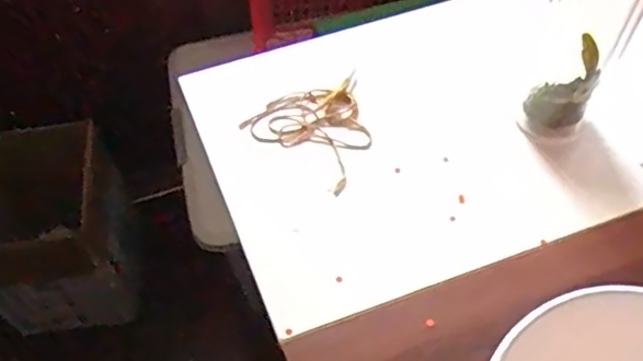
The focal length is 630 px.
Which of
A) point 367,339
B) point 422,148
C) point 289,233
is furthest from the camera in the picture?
point 422,148

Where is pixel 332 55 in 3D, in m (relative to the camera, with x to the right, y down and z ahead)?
(0.010, -0.116, 0.597)

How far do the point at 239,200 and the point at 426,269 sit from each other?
15.9 cm

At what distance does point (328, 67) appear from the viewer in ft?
1.931

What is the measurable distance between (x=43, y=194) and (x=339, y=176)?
22.7 cm

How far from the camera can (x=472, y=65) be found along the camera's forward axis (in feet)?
1.919

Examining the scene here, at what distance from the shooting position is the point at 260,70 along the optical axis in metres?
0.596

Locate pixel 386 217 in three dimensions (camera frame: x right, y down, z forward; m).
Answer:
(0.051, 0.030, 0.497)

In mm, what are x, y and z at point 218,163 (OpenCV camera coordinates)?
(-87, -14, 530)

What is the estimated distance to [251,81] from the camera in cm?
58.8

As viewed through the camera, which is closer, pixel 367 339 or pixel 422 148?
pixel 367 339

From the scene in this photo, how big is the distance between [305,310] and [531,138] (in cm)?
25.2

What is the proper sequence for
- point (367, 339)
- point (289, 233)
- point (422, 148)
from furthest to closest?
point (422, 148)
point (289, 233)
point (367, 339)

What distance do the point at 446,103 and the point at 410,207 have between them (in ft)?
0.384

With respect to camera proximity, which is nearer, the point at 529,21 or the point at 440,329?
the point at 440,329

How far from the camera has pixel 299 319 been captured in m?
0.440

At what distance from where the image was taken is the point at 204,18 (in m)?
1.050

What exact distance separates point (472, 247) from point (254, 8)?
0.738 m

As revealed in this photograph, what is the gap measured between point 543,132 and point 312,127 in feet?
0.648

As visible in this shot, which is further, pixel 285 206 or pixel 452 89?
pixel 452 89

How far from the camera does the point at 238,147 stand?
0.540 metres

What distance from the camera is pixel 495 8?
622 mm

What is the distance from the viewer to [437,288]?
45.5 cm
